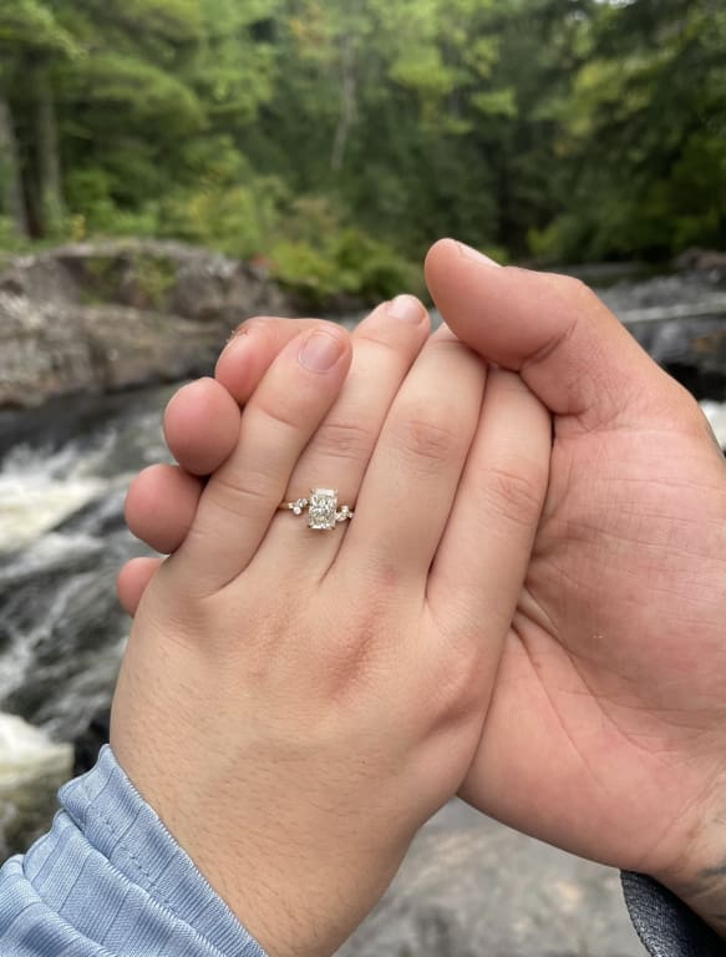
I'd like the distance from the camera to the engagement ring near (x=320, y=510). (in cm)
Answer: Approx. 25.5 cm
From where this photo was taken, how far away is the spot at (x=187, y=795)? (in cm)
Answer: Approx. 22.8 cm
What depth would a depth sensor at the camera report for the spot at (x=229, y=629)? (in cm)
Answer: Approx. 24.7 cm
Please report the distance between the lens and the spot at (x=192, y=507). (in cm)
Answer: Approx. 25.6 cm
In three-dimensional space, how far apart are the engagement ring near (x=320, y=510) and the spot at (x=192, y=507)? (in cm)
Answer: Approx. 3.2 cm
